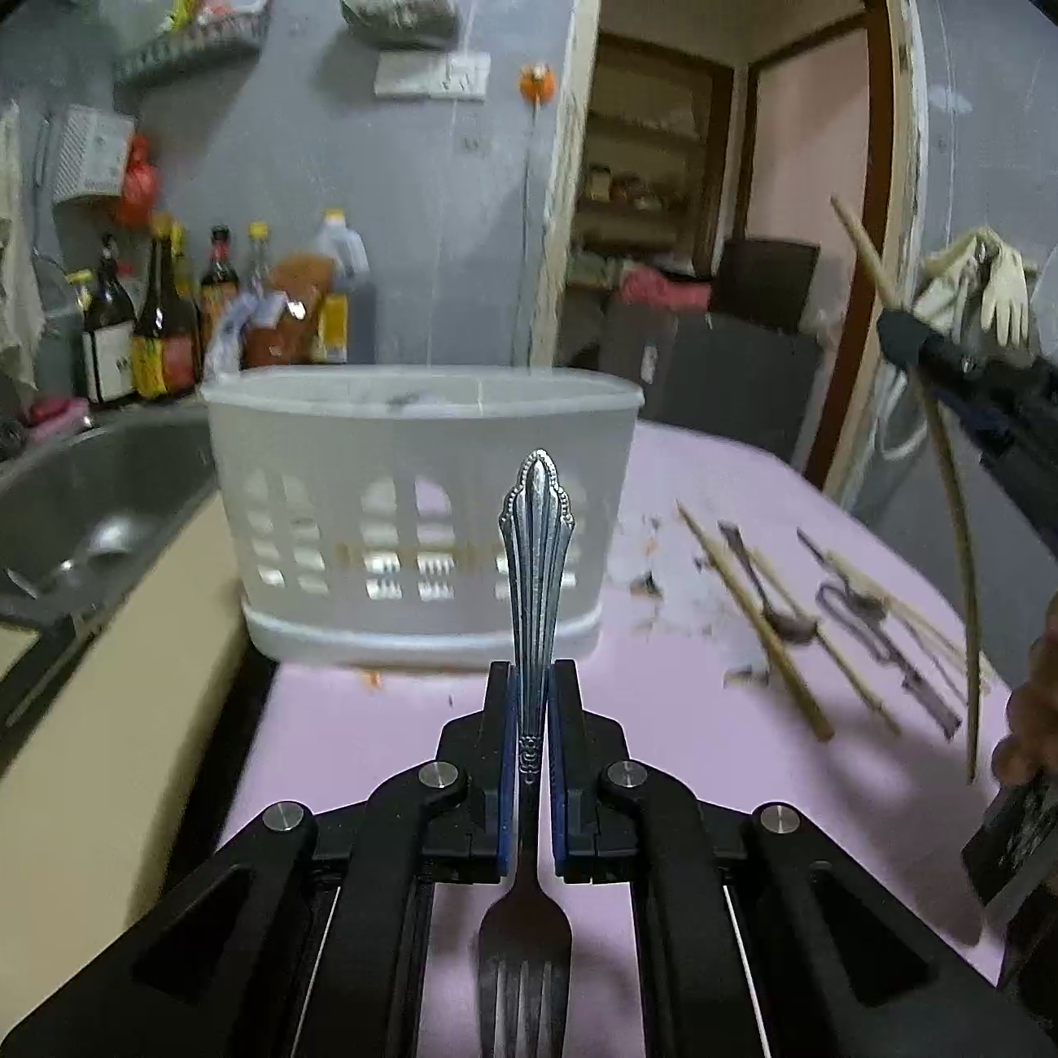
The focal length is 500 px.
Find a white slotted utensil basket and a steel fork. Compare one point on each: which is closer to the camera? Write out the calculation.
White slotted utensil basket: at (360, 505), depth ≈ 18.1 cm
Steel fork: at (534, 570), depth ≈ 10.6 cm
Compare the depths: 10.6 < 18.1
Closer: steel fork
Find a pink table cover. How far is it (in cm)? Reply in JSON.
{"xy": [377, 733], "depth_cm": 19.5}
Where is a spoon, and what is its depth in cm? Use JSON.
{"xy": [782, 622], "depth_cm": 28.1}
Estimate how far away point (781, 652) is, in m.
0.26
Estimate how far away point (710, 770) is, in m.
0.19
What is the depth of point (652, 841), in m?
0.06
